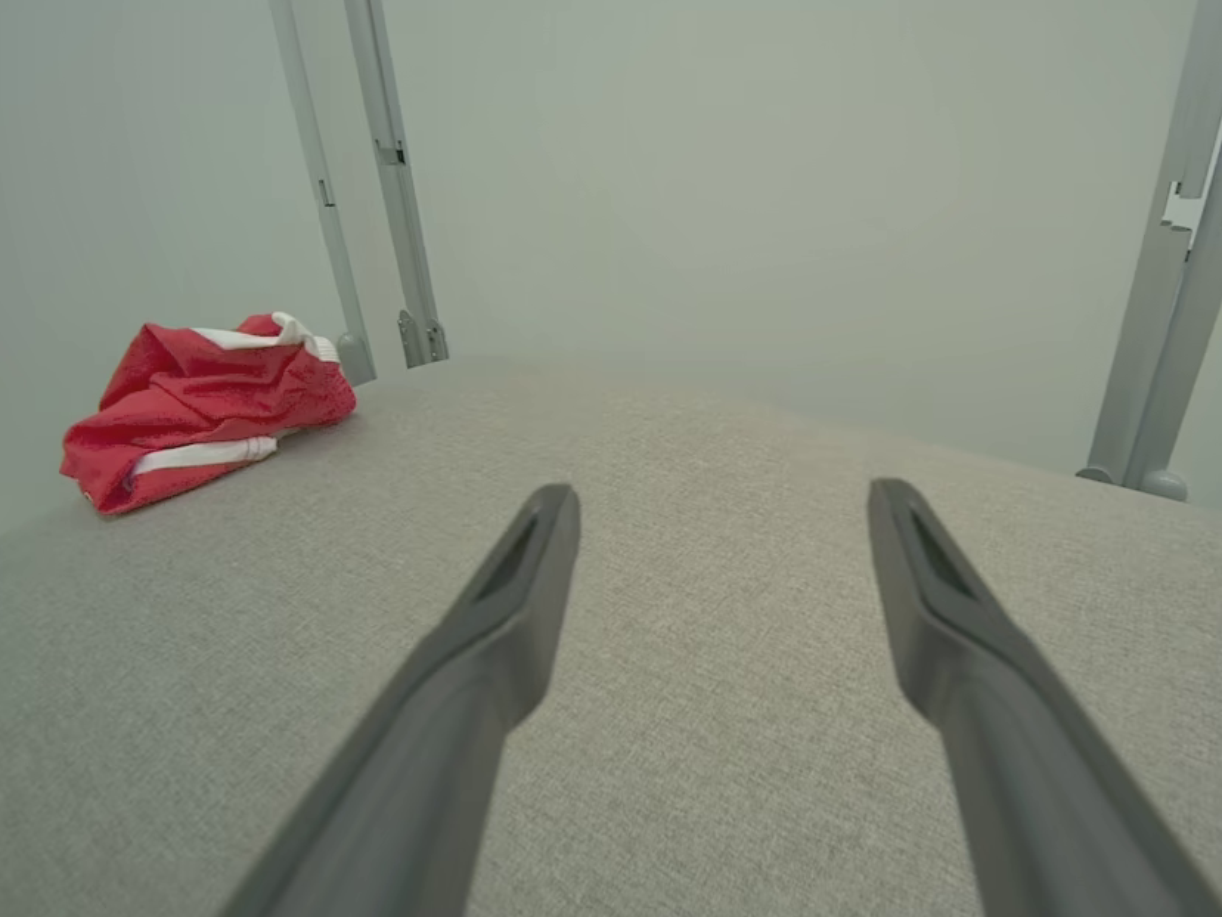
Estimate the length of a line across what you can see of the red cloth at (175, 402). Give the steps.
Physical span ≈ 15.8 cm
Opposite edges: (65, 450), (305, 348)
Span in pixels = √((305 − 65)² + (450 − 348)²) = 261 px
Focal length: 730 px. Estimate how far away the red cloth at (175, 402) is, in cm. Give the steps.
Depth = focal length × physical span ÷ span in pixels = 730 × 15.8 ÷ 261 = 44.2 cm
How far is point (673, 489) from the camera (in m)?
0.416
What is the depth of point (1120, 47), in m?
0.571
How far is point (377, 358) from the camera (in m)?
1.209
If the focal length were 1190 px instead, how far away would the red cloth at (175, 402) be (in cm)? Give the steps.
Depth = focal length × physical span ÷ span in pixels = 1190 × 15.8 ÷ 261 = 72.0 cm
